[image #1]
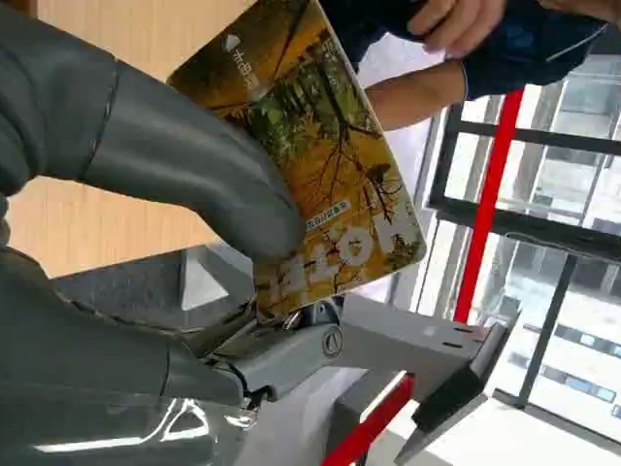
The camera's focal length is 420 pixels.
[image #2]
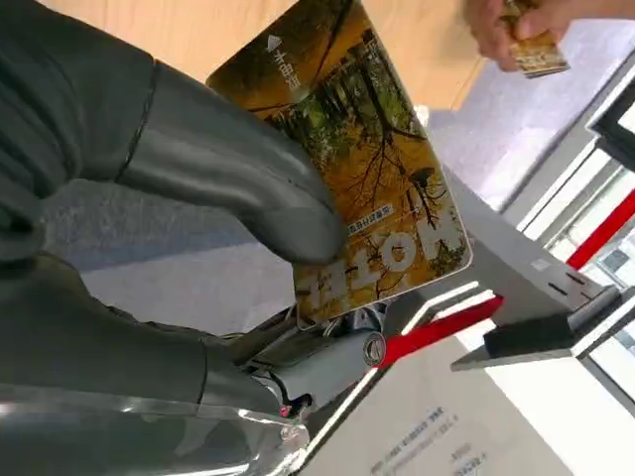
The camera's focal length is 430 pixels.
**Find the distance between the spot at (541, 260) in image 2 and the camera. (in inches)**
41 inches

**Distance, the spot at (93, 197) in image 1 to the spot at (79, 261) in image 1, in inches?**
2 inches

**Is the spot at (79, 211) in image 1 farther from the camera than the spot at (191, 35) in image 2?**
yes

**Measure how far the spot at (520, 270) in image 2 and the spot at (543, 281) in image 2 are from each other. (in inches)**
2 inches

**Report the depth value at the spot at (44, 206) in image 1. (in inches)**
12 inches

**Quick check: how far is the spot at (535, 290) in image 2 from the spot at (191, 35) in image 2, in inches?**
37 inches

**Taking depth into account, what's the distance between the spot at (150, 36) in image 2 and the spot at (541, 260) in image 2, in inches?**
41 inches

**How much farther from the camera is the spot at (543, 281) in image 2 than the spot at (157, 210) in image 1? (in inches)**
23 inches

